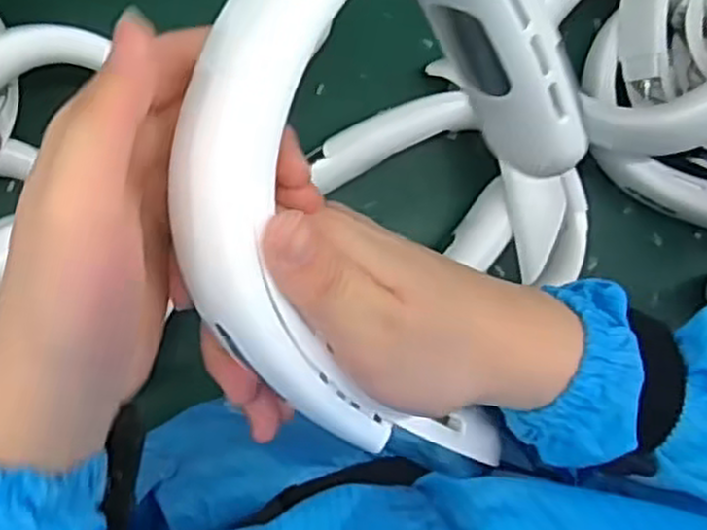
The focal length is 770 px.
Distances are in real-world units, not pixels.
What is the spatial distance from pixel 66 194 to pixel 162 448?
0.829 ft

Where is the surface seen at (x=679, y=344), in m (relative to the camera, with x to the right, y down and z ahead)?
(0.121, 0.029, 0.296)

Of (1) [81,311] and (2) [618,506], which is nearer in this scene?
(1) [81,311]

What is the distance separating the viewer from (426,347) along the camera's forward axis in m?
0.248

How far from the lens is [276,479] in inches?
14.66

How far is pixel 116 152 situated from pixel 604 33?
1.639ft

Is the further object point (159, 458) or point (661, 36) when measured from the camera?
point (661, 36)

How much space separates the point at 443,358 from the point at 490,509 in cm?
7.7

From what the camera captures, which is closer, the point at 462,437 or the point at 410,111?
the point at 462,437

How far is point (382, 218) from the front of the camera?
0.599 meters

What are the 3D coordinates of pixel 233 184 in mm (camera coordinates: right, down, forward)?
(-34, -23, 219)

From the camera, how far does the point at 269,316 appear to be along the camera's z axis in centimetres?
23.1

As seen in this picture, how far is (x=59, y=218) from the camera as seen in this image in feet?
0.658

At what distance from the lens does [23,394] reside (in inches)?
8.48

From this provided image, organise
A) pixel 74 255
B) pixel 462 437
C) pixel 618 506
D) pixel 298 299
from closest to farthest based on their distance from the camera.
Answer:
pixel 74 255 → pixel 298 299 → pixel 618 506 → pixel 462 437

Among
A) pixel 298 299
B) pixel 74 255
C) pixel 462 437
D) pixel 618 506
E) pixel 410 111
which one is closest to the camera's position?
pixel 74 255

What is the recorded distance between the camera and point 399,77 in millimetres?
590

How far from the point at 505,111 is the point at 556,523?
17.6 centimetres

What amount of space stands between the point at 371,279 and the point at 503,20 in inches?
5.28

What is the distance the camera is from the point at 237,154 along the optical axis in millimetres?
220

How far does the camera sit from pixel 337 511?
31.4cm

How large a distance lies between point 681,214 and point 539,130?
0.303 metres

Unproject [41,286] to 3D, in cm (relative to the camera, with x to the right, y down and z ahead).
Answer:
(-8.4, 0.5, 20.6)
